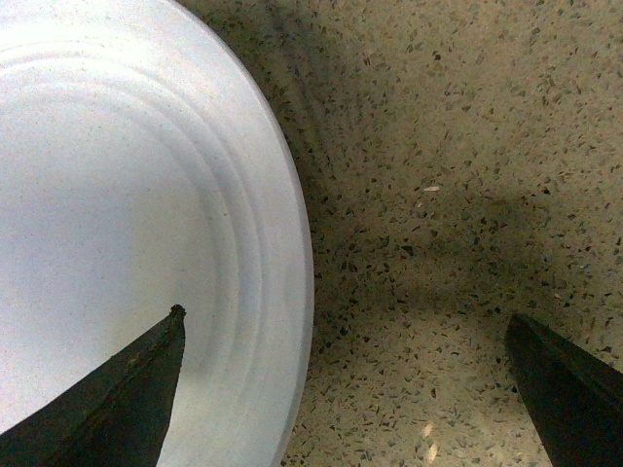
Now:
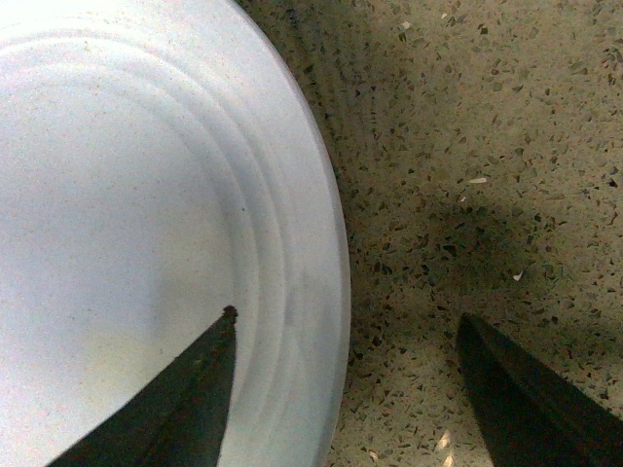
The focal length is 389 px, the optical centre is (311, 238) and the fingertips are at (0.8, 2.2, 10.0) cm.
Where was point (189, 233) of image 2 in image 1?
[176, 235]
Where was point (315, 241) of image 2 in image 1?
[286, 242]
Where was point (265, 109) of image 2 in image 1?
[244, 126]
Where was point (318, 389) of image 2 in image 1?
[290, 371]
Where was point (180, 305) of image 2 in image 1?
[169, 300]
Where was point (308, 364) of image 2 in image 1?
[279, 350]
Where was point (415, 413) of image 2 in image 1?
[377, 394]
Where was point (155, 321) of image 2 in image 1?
[146, 314]
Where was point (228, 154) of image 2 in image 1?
[211, 165]
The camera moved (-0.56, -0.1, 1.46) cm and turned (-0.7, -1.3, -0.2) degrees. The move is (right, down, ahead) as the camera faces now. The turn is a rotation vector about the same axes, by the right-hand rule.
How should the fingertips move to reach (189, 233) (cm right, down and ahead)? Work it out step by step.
Match in image 1: (176, 235)
Lens distortion: small
Corrected for the turn = (176, 235) rotated by (0.7, 1.3, 0.2) degrees = (186, 230)
Shift in x = 186 − 189 = -3 px, too small to triangulate
Depth by eye ≈ 11.8 cm
Right of the camera = (x − centre x) × depth / focal length = (189 − 311) × 11.8 / 389 = -3.7 cm
Down from the camera = (y − centre y) × depth / focal length = (233 − 238) × 11.8 / 389 = -0.2 cm
Offset = (right, down, depth) − fingertips = (-3.7, -0.2, 11.8) − (0.8, 2.2, 10.0) = (-4.5, -2.4, 1.8) cm
If I closed now, would that point be between the fingertips? no
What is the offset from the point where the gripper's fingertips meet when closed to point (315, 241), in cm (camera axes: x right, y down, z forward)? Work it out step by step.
Match in image 1: (286, 242)
Lens distortion: small
Corrected for the turn = (286, 242) rotated by (0.7, 1.3, 0.2) degrees = (295, 237)
Shift in x = 295 − 315 = -20 px
Pixels from centre = 295 − 311 = -16 px
Depth = (focal length × move right − pixels from centre × move ahead) / shift = (389 × (-0.56) − (-16) × 1.46) / (-20) = (-217.84 − (-23.36)) / (-20) = -194.48 / (-20) = 9.7 cm
Right of the camera = (x − centre x) × depth / focal length = (315 − 311) × 9.7 / 389 = 0.1 cm
Down from the camera = (y − centre y) × depth / focal length = (241 − 238) × 9.7 / 389 = 0.1 cm
Offset = (right, down, depth) − fingertips = (0.1, 0.1, 9.7) − (0.8, 2.2, 10.0) = (-0.7, -2.1, -0.3) cm
If I closed now, would that point be between the fingertips? no
